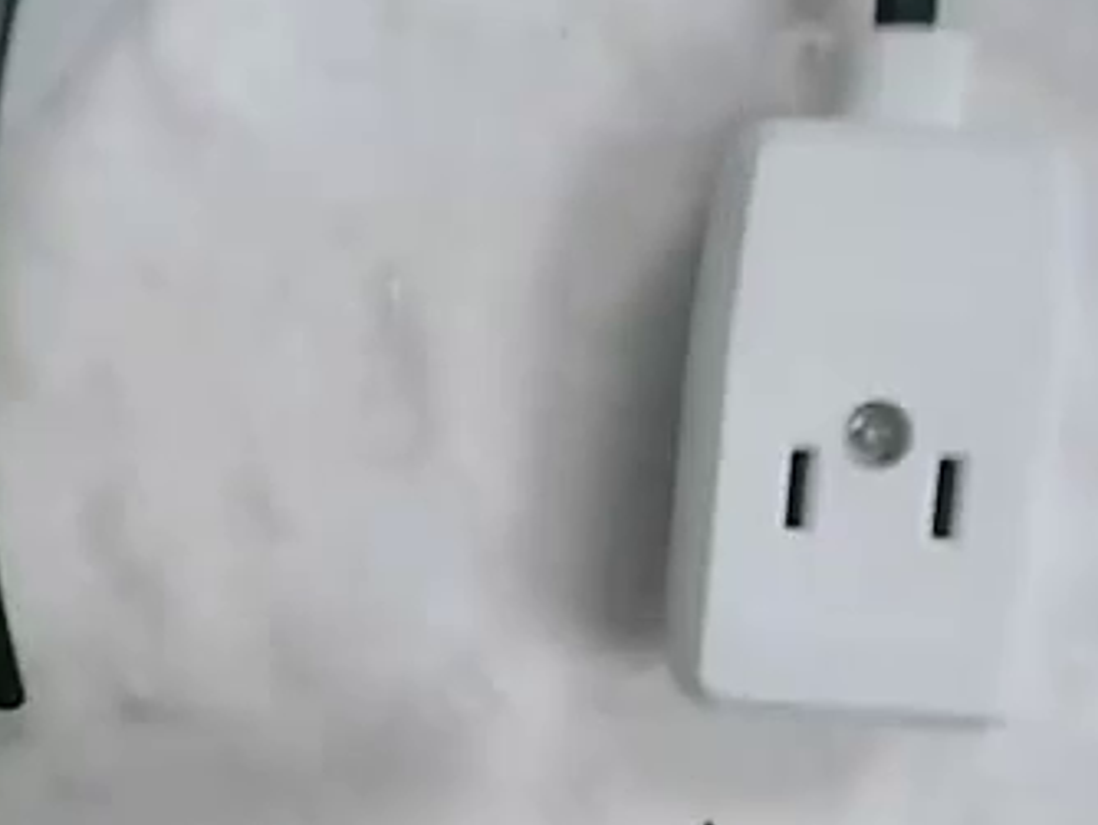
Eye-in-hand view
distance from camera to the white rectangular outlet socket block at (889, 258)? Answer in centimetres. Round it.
12 centimetres

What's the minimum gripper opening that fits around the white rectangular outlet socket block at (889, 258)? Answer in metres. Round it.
0.03 metres

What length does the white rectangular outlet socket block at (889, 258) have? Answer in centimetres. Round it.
5 centimetres

